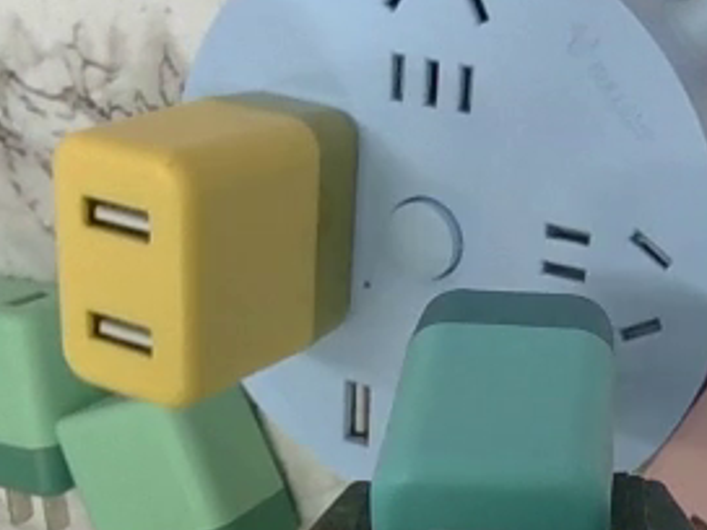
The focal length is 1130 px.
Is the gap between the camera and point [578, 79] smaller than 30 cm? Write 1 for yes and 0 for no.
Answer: 1
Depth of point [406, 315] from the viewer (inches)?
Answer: 8.0 in
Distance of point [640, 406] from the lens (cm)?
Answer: 18.2 cm
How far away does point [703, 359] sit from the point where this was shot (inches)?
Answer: 6.8 in
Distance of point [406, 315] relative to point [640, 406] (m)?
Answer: 0.045 m
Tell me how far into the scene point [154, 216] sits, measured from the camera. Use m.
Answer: 0.167 m
